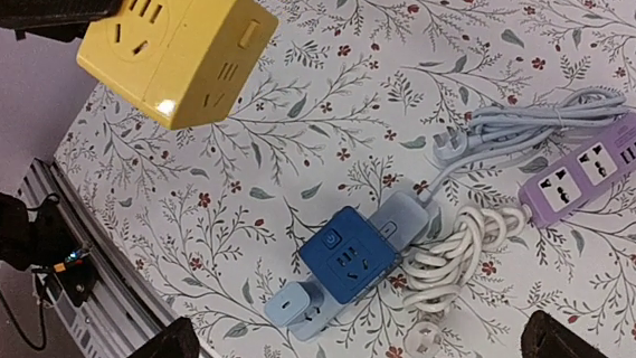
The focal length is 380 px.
Operator: From the camera's viewpoint, would 'go right of the purple power strip' be a good hint for finding the yellow cube seen at x=181, y=47?
A. yes
B. no
Robot: B. no
Operator: If this photo were converted to a disparity image with closer points shown lighter, which would be darker, the purple power strip or the yellow cube seen at x=181, y=47?
A. the yellow cube
B. the purple power strip
Robot: B. the purple power strip
Operator: A pointer held at the yellow cube seen at x=181, y=47 should indicate the purple power strip. Which way in the image does it aim horizontally, right or left?
A. right
B. left
Robot: A. right
Operator: Rebuilding this photo as paper cutout layers, should the purple power strip be placed in front of the yellow cube seen at x=181, y=47?
A. yes
B. no
Robot: B. no
